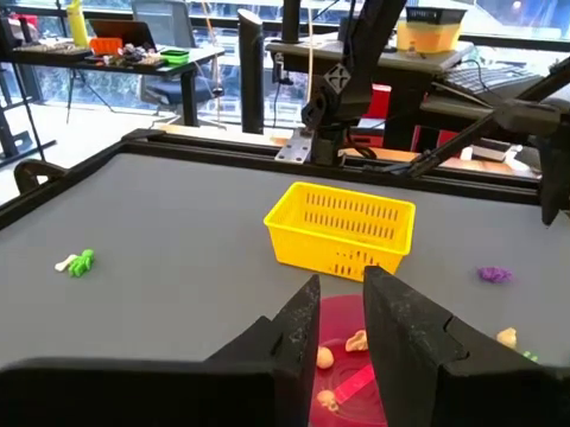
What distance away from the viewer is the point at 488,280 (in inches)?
16.72

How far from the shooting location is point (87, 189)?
22.72 inches

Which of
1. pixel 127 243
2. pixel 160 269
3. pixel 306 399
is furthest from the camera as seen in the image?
pixel 127 243

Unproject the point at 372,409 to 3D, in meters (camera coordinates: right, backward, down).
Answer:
(0.066, -0.284, 0.148)

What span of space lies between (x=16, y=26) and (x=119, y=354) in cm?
241.5

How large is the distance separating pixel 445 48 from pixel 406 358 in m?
1.130

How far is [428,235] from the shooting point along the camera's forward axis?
501 mm

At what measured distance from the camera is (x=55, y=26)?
3239mm

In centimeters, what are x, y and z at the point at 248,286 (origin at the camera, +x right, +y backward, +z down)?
(-3.8, -40.4, 7.7)

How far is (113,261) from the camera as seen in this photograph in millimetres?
432

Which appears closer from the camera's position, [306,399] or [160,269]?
[306,399]

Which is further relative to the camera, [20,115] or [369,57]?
[20,115]

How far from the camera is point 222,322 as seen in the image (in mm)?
360

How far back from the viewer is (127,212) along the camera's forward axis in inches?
20.66

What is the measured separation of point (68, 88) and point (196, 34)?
1.287 meters

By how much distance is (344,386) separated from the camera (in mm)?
301

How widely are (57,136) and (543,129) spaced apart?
3.457 m
